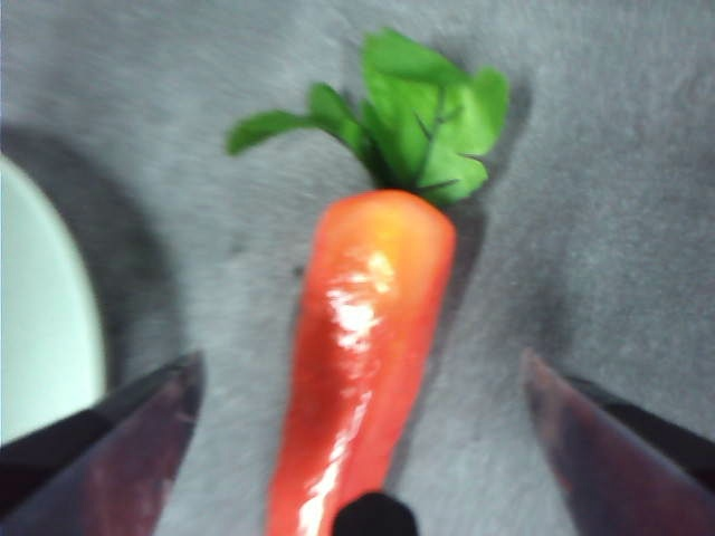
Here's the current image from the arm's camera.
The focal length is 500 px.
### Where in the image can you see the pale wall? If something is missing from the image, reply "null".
null

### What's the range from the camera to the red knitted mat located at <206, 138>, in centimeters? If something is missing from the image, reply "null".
null

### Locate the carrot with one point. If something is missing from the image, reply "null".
<363, 336>

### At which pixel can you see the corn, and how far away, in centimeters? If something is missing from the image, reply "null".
null

